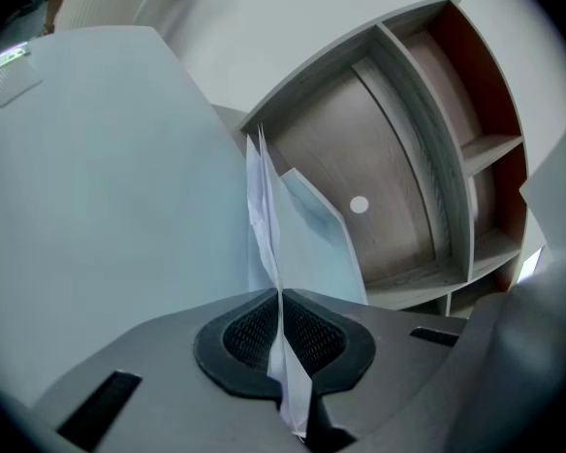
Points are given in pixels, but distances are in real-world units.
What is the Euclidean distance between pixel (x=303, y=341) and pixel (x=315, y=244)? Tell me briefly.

Straight-line distance, pixel (x=303, y=341) to pixel (x=315, y=244): 21.5 centimetres.

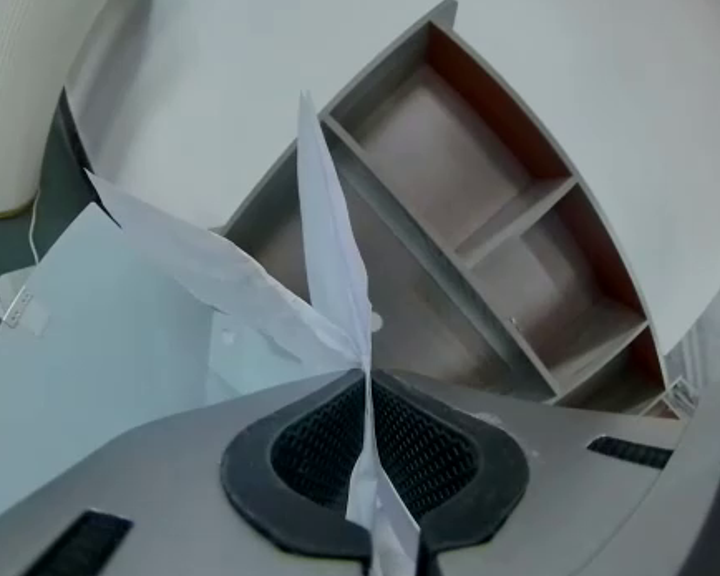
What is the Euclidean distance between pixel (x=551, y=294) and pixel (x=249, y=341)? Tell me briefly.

Straight-line distance, pixel (x=551, y=294) to pixel (x=249, y=341): 58.4 centimetres.

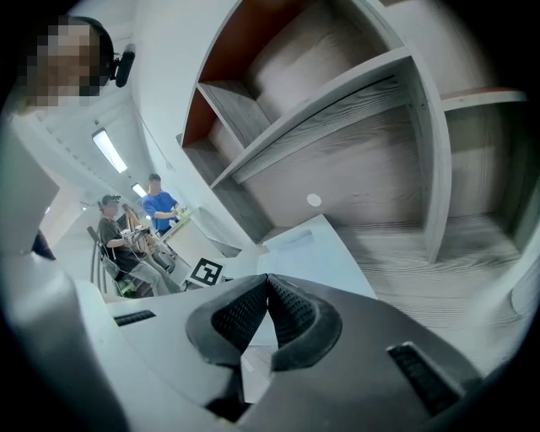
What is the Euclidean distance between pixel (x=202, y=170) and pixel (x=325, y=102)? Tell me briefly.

Straight-line distance, pixel (x=202, y=170) to pixel (x=325, y=102): 48.6 centimetres.

